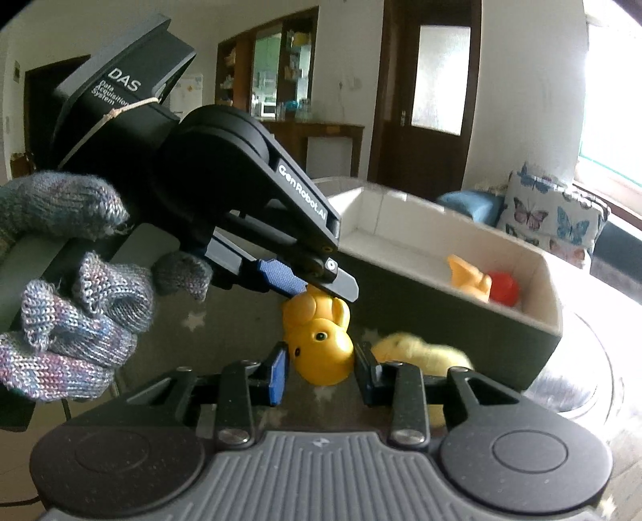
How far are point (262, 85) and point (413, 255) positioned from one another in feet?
15.821

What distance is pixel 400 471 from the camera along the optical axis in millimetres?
47

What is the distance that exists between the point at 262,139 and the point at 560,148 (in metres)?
2.092

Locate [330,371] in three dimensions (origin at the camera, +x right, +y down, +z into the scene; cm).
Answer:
(0.4, 4.1, 12.6)

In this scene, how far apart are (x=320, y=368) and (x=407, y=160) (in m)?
2.593

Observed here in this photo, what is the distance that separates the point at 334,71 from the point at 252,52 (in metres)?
2.148

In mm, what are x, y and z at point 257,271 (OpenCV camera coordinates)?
(-40, -4, 185)

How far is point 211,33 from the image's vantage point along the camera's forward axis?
323.4 centimetres

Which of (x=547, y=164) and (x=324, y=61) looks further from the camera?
(x=324, y=61)

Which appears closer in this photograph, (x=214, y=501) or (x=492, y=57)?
(x=214, y=501)

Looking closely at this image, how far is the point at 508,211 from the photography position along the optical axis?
139.0 centimetres

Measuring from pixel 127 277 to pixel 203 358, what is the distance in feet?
0.448

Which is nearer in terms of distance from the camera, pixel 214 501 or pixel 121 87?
pixel 214 501

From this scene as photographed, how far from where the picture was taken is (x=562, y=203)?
1161 millimetres

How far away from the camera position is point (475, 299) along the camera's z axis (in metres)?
0.207

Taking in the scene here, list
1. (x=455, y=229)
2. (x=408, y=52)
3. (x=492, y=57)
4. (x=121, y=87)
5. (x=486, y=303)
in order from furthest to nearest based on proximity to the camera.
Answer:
1. (x=408, y=52)
2. (x=492, y=57)
3. (x=455, y=229)
4. (x=486, y=303)
5. (x=121, y=87)

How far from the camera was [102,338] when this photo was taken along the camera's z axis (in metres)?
0.094

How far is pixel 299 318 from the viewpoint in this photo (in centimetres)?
15.8

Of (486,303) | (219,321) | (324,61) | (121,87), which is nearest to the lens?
(121,87)

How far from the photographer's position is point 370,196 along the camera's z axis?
0.415 m

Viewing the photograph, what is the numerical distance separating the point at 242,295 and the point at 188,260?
0.564 ft

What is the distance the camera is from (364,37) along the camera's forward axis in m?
1.965

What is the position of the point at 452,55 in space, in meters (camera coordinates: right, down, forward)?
(1.084, -1.849, 1.773)
